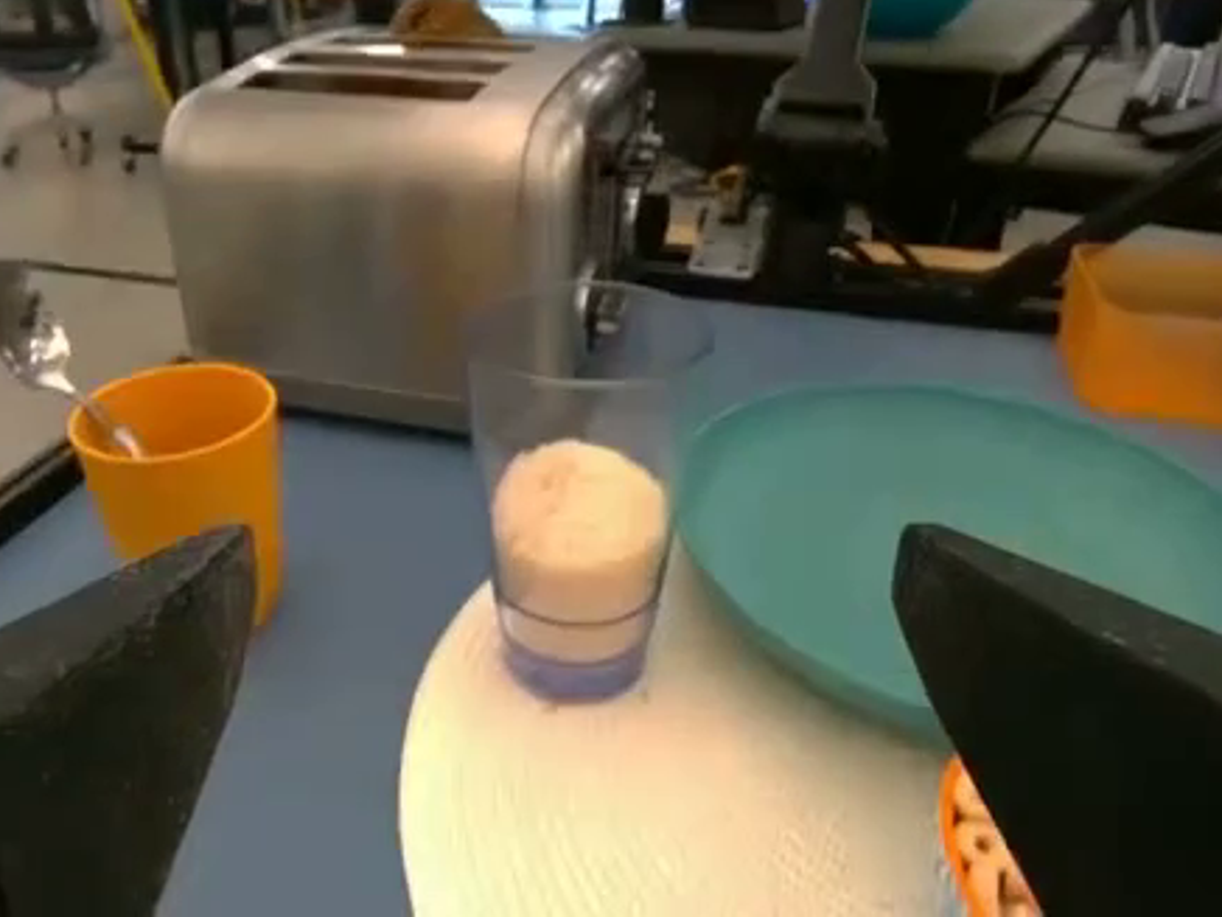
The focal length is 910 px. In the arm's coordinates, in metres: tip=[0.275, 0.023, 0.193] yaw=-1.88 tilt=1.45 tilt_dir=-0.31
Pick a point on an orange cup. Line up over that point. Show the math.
Orange cup: at (200, 408)
Where the gripper would land: below the picture
Gap right in the picture: about -0.145 m
Gap up in the picture: about 0.272 m
Picture right, in the arm's axes = (cos(yaw), sin(yaw)) = (cos(-1.88), sin(-1.88)) = (-0.304, -0.953)
Picture up, in the arm's axes = (-sin(yaw), cos(yaw)) = (0.953, -0.304)
Move = gap right * picture right + gap up * picture up = -0.145 * (-0.304, -0.953) + 0.272 * (0.953, -0.304) = (0.303, 0.055) m
Target = tip + move = (0.275, 0.023) + (0.303, 0.055) = (0.578, 0.078) m
Distance to move = sqrt(0.303^2 + 0.055^2) = 0.308 m
Lined up before moving (within 0.02 m)? 0.308 >= 0.02, so no
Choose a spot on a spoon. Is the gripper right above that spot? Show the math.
Spoon: at (26, 332)
Where the gripper would land: below the picture
Gap right in the picture: about -0.194 m
Gap up in the picture: about 0.237 m
Picture right, in the arm's axes = (cos(yaw), sin(yaw)) = (cos(-1.88), sin(-1.88)) = (-0.304, -0.953)
Picture up, in the arm's axes = (-sin(yaw), cos(yaw)) = (0.953, -0.304)
Move = gap right * picture right + gap up * picture up = -0.194 * (-0.304, -0.953) + 0.237 * (0.953, -0.304) = (0.285, 0.113) m
Target = tip + move = (0.275, 0.023) + (0.285, 0.113) = (0.560, 0.136) m
Distance to move = sqrt(0.285^2 + 0.113^2) = 0.307 m
Lined up (within 0.02 m)? 0.307 >= 0.02, so no
